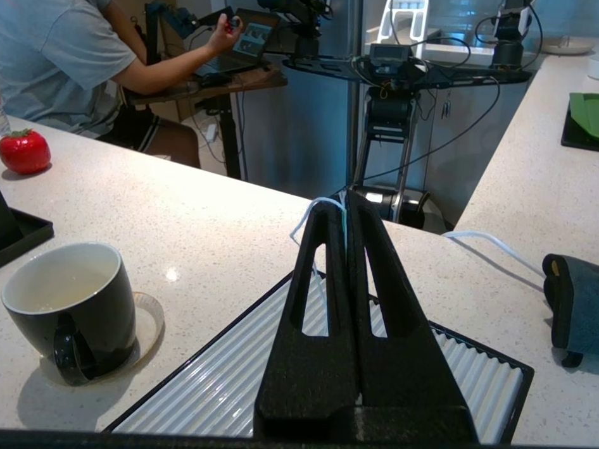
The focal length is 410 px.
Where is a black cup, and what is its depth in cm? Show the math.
Location: (92, 345)
Endpoints: (49, 252), (104, 374)
Size in the image = sqrt((104 - 49)^2 + (374 - 252)^2) = 134 px
Actual size ≈ 11.9 cm
Depth = focal length * actual size / size in the image = 410 * 11.9 / 134 = 36.4 cm
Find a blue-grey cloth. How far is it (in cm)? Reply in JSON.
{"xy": [61, 52], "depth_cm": 113.0}
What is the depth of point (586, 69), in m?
1.172
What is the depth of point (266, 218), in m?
0.569
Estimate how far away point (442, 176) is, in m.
1.628
